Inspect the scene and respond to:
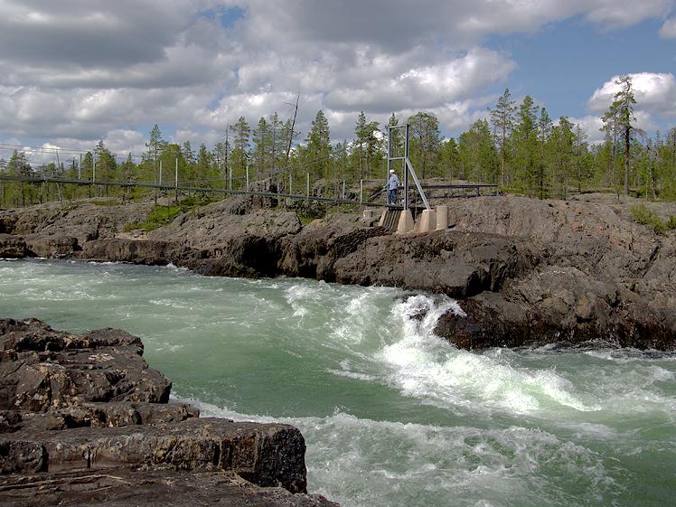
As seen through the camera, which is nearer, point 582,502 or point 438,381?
point 582,502

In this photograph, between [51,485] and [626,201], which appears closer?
[51,485]

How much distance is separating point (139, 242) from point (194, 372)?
1173 inches

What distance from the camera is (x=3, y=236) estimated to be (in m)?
41.6

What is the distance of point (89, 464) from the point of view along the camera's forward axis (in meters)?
4.25

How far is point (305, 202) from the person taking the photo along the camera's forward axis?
50.8 meters

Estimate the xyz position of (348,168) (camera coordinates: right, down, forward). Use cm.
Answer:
(127, -1009, 6706)

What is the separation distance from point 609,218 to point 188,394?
2281 centimetres

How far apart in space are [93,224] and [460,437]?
51073 mm

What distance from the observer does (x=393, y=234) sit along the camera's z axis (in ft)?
85.7

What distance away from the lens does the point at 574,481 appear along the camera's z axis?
7.32 metres

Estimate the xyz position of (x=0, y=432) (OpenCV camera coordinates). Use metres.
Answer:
(-2.87, 1.52, 4.96)

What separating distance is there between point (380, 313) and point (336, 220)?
48.7ft

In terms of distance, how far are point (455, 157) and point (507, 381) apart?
2187 inches

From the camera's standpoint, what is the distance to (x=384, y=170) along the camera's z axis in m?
67.6

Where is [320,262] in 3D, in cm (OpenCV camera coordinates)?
(-81, 42, 2665)

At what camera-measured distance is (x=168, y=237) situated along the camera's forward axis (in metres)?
45.8

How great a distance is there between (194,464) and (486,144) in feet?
193

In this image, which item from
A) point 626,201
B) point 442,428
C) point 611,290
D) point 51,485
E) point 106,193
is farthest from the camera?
point 106,193

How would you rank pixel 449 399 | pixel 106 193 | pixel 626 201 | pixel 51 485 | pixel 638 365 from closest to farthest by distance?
1. pixel 51 485
2. pixel 449 399
3. pixel 638 365
4. pixel 626 201
5. pixel 106 193

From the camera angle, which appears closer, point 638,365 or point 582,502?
point 582,502

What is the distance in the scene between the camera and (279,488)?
14.2 feet

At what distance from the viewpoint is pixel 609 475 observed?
7524mm
